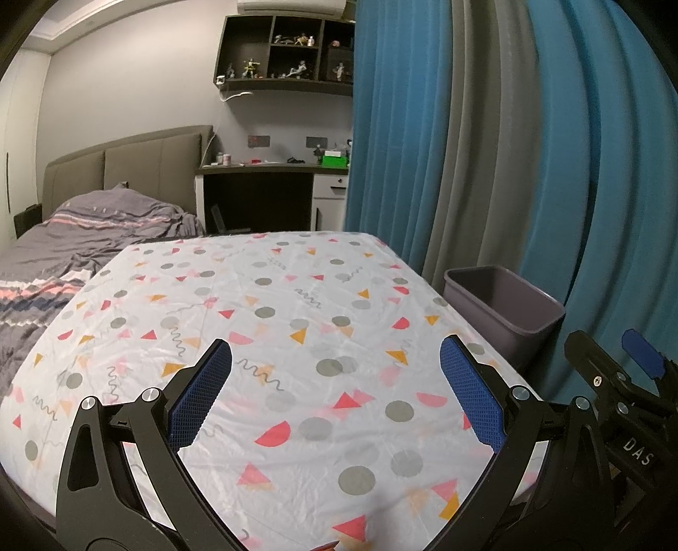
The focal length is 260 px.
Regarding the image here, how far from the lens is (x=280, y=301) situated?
1.394 ft

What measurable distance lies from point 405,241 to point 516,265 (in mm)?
404

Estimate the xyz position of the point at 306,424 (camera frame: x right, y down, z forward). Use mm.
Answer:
(-29, 154, 223)

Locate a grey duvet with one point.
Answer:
(84, 242)

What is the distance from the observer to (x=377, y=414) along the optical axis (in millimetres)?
240

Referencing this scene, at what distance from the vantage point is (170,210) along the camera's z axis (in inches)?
52.21

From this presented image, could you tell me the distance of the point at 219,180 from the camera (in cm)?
154.2

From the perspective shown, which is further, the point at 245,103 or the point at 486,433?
the point at 245,103

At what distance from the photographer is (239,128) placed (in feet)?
5.475

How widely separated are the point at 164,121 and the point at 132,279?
5.877 ft

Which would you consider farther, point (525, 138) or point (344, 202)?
point (344, 202)

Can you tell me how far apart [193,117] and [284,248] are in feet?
5.611

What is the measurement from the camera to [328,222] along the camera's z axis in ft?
5.200

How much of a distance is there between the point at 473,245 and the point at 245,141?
1794 mm

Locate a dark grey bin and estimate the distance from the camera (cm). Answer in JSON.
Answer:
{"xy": [504, 305], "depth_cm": 54.2}

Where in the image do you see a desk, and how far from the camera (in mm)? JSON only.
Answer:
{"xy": [270, 169], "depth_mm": 1390}

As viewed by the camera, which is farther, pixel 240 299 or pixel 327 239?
pixel 327 239

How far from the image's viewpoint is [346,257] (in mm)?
620

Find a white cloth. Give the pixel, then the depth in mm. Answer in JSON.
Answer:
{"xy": [296, 321], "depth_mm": 379}

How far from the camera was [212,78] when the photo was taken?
1.405 metres

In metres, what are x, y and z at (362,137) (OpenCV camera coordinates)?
(0.141, -0.703, 1.247)
